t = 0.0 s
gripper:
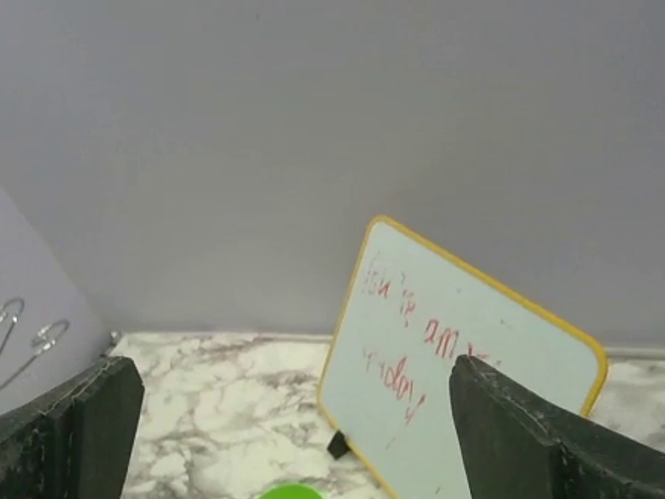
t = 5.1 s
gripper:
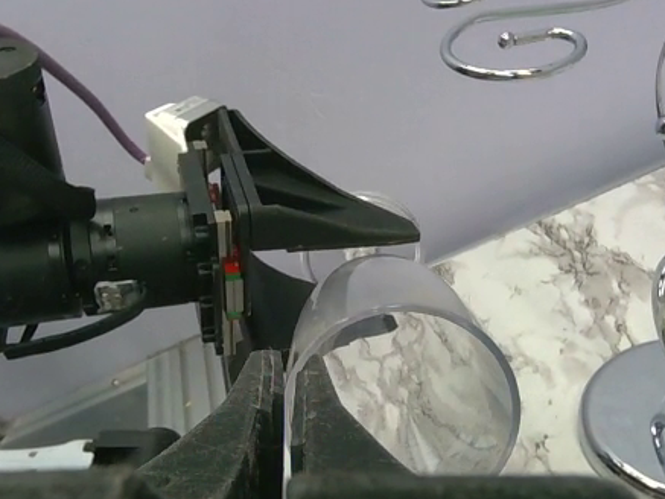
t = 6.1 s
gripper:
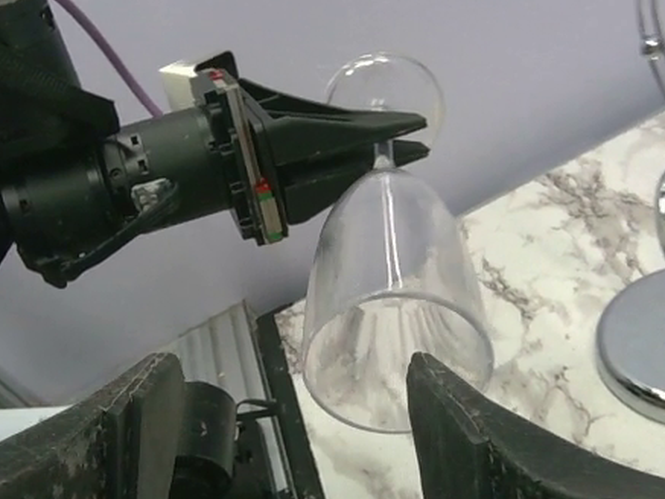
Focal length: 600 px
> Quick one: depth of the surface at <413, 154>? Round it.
Approx. 0.30 m.
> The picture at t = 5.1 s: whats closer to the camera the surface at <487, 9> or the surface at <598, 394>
The surface at <598, 394>.
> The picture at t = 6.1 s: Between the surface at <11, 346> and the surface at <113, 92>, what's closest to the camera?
The surface at <113, 92>.
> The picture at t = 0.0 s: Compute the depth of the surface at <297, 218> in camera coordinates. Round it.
Approx. 0.81 m.
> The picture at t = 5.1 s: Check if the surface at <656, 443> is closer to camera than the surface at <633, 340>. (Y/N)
Y.
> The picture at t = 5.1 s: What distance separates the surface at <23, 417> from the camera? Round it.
Approx. 0.68 m.
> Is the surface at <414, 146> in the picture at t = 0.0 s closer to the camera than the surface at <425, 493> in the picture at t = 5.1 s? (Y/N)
N.
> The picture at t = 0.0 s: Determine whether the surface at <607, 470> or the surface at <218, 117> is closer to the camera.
The surface at <607, 470>.
